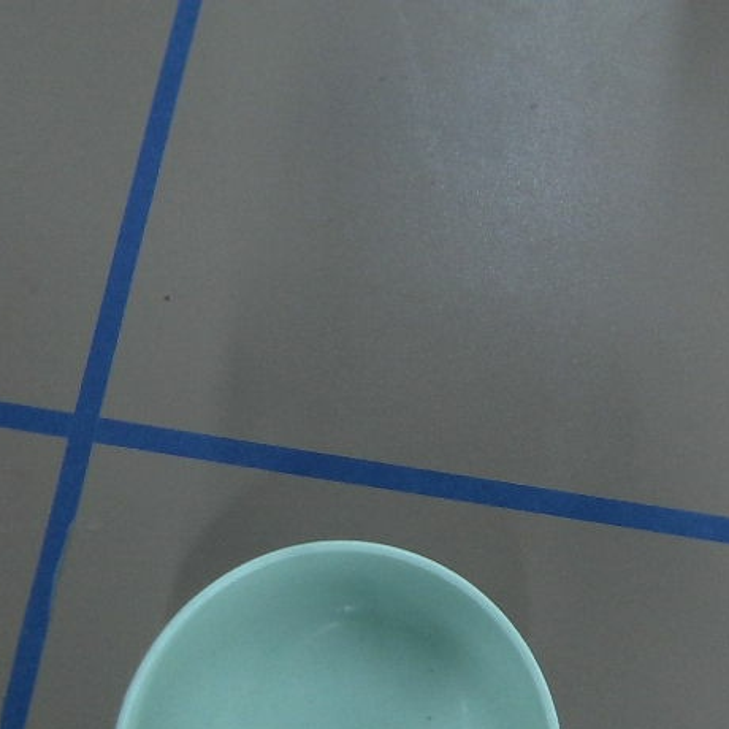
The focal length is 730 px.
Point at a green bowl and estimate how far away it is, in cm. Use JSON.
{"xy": [344, 650], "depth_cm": 26.7}
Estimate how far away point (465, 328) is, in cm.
29.5
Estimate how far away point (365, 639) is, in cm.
26.8
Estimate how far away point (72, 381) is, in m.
0.289
